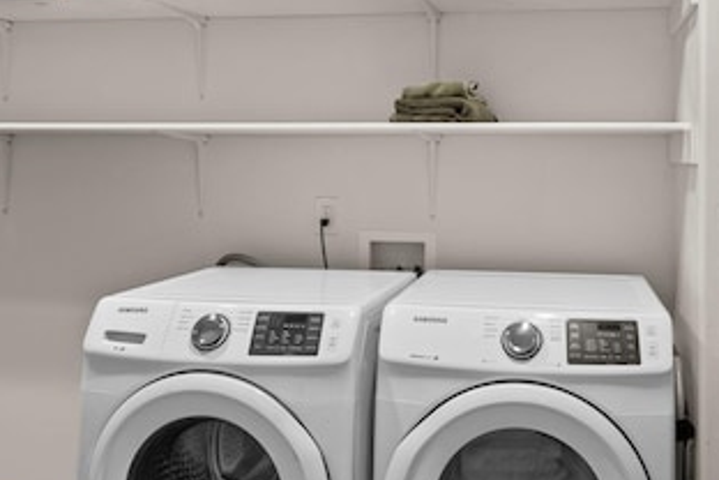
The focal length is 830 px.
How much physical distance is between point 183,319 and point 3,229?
1329 millimetres

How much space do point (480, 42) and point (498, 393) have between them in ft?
4.00

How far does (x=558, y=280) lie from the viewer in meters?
2.29

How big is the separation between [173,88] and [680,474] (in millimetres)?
1926

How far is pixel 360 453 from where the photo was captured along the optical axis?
73.4 inches

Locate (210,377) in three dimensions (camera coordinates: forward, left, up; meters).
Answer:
(1.88, 0.31, -0.29)

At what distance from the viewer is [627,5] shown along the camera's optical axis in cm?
237

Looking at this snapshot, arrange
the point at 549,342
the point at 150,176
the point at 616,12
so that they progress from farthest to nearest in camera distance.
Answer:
the point at 150,176 > the point at 616,12 > the point at 549,342

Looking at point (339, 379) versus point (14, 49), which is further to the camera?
point (14, 49)

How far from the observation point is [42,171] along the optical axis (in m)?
2.94

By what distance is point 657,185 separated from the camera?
243cm

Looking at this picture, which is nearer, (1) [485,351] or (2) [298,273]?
(1) [485,351]

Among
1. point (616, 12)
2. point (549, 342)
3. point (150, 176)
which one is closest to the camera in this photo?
point (549, 342)

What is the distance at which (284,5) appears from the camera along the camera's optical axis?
2.49 m

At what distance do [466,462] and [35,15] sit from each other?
198 centimetres

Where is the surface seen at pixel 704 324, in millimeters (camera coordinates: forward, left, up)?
(1827, -782, -192)

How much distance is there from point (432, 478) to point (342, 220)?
1.08 m

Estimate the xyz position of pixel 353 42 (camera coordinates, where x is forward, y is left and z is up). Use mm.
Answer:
(2617, 14, 623)

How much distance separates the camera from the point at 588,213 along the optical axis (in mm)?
2484

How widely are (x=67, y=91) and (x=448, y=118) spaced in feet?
4.47

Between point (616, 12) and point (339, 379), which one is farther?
point (616, 12)

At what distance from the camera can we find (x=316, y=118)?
105 inches

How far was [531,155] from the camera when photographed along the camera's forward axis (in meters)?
2.51
